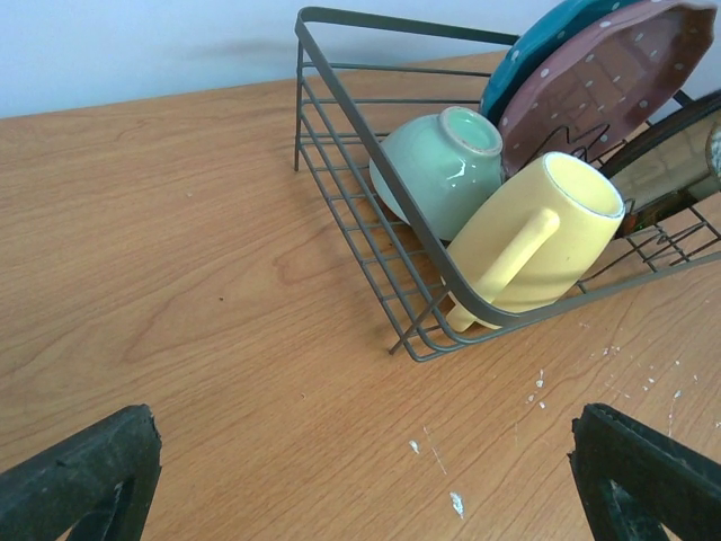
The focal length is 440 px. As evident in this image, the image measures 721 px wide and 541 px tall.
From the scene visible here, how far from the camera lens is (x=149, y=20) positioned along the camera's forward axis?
32.3 centimetres

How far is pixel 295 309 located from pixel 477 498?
0.159m

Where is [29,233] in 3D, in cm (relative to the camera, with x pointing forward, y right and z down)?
(26.4, -19.8, -2.3)

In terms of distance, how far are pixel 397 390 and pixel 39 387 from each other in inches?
7.70

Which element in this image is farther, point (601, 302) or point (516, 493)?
point (601, 302)

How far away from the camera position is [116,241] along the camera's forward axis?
0.279 m

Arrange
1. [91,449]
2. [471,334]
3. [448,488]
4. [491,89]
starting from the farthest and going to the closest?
[491,89], [471,334], [448,488], [91,449]

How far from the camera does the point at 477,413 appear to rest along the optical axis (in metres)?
0.289

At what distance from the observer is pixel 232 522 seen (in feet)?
0.693

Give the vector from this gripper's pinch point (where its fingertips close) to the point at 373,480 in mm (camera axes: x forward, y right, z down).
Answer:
(148, 8, 81)

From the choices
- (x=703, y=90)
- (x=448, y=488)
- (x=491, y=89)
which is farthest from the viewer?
(x=703, y=90)

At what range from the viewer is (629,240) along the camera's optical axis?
0.439 meters

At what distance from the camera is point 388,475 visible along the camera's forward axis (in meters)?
0.247

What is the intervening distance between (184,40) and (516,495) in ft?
1.339

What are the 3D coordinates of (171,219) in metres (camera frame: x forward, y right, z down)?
(0.303, -0.127, -0.036)

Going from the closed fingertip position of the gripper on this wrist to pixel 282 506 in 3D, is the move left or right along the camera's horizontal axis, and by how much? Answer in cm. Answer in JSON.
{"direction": "left", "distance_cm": 3.9}

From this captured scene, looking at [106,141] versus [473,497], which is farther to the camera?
[106,141]

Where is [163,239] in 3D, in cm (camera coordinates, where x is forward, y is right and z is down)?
(29.1, -12.8, -2.1)

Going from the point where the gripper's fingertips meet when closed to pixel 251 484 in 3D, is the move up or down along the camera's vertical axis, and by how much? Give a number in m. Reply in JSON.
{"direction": "down", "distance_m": 0.074}

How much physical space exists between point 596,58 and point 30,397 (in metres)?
0.429

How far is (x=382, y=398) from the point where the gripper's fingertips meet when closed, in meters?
0.185

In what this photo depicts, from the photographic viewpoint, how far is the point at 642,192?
313 millimetres

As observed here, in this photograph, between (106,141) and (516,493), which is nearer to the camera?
(516,493)

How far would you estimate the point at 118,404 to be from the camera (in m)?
0.226

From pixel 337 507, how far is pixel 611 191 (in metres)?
0.240

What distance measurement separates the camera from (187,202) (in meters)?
0.315

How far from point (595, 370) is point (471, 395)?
0.121m
